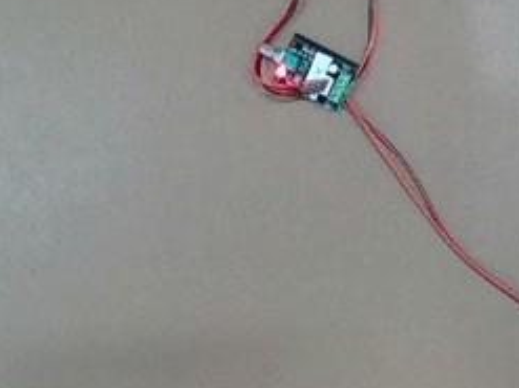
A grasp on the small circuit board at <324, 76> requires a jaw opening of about 0.036 m.
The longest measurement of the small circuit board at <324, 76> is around 0.051 m.
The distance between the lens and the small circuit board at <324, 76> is 0.548 m.
